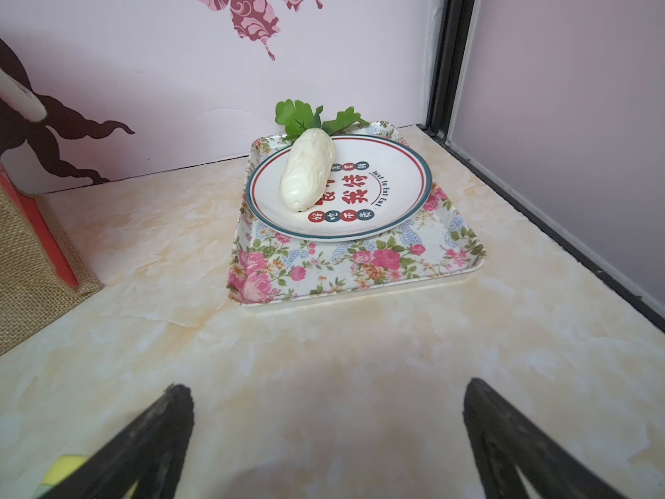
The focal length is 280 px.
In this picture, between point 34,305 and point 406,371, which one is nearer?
point 406,371

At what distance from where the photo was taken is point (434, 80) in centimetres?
49.4

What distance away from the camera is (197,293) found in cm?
25.2

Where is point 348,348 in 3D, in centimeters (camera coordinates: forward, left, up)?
(20.9, -1.2, -6.8)

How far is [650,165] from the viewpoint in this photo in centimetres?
24.9

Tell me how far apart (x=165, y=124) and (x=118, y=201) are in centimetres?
14.0

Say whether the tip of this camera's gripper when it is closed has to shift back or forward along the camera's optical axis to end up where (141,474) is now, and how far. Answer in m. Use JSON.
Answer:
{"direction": "back", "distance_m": 0.028}

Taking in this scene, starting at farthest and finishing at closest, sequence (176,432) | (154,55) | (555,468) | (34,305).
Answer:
1. (154,55)
2. (34,305)
3. (176,432)
4. (555,468)

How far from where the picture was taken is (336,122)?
0.410 meters

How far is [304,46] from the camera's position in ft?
1.384

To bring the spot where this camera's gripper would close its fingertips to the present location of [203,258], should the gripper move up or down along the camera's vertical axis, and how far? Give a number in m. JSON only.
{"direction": "up", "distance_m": 0.039}

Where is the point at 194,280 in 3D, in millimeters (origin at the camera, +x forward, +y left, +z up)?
(262, 131, -27)

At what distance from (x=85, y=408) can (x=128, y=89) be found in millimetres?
394

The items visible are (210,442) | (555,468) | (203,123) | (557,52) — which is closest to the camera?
(555,468)

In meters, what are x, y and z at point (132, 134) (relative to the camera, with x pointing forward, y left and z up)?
(0.419, 0.308, 0.165)

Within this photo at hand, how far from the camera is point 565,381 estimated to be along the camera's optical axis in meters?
0.186

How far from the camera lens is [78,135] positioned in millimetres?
402

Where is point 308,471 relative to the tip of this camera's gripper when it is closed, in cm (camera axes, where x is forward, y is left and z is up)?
(6.4, 1.3, -6.9)

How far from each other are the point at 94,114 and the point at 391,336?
495 millimetres

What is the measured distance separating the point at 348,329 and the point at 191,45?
42.3 cm

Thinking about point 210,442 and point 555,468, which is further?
point 210,442

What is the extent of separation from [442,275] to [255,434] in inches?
6.74

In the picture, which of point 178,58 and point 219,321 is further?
point 178,58

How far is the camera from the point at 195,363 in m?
0.207

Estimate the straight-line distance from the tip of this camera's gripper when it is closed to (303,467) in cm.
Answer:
9.6

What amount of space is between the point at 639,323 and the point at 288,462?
26.2 centimetres

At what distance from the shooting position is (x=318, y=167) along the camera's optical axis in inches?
11.52
